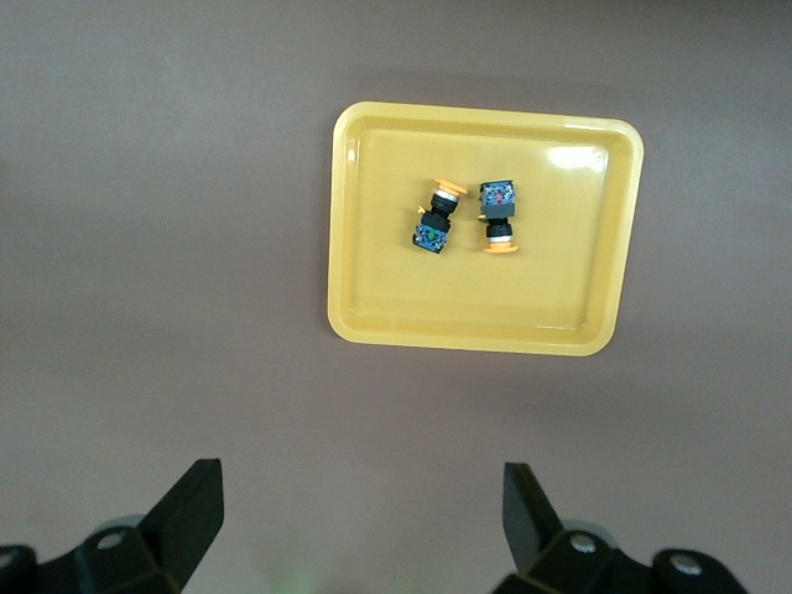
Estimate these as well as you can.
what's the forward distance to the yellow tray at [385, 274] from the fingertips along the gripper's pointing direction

~410mm

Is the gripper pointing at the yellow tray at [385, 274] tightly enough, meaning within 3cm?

no

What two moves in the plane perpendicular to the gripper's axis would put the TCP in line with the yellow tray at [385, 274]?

left: 2mm, up: 42mm

